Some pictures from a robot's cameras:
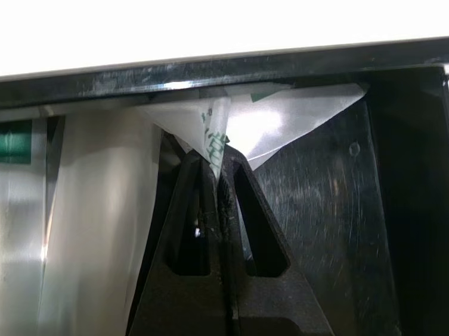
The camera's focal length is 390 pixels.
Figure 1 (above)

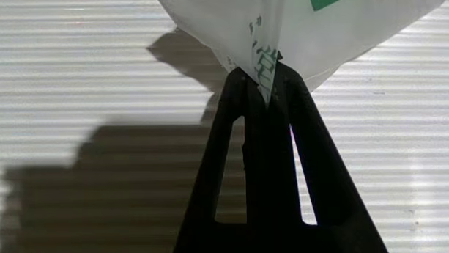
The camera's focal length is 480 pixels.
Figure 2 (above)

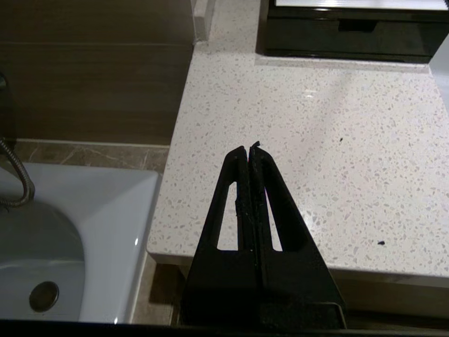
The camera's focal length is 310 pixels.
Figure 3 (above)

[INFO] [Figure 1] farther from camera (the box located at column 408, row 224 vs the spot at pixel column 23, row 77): box located at column 408, row 224
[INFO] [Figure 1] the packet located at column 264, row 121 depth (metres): 0.132
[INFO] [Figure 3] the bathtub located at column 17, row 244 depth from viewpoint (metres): 0.775
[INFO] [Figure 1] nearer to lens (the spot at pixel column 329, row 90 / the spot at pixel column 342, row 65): spot at pixel column 342, row 65
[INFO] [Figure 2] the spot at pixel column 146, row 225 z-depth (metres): 0.136
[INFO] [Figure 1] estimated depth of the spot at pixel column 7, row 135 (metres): 0.122
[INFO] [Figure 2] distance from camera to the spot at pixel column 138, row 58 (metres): 0.151
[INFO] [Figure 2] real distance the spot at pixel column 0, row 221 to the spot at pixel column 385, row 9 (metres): 0.126
